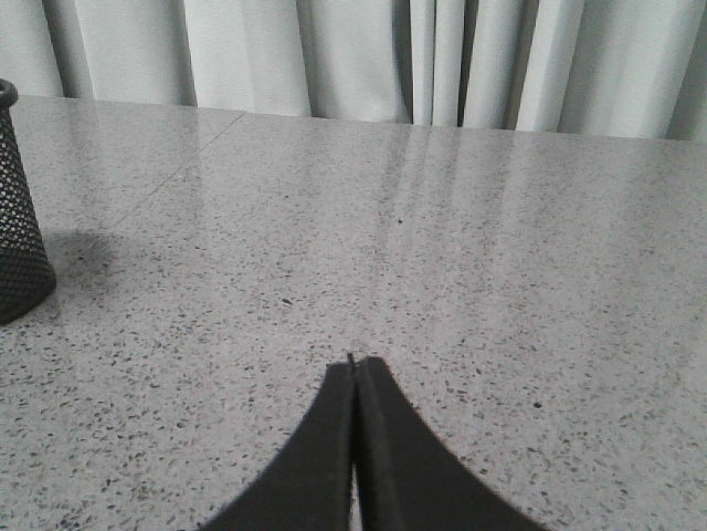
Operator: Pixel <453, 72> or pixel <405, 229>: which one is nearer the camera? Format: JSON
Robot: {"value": "pixel <405, 229>"}
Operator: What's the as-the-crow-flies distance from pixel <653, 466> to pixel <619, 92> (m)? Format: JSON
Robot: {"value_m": 0.51}
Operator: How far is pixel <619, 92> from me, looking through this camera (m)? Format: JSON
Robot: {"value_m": 0.60}
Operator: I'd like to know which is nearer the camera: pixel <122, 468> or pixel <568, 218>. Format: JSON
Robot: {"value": "pixel <122, 468>"}
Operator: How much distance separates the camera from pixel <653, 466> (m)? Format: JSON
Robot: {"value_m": 0.19}
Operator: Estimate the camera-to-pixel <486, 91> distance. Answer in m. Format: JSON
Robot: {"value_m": 0.61}
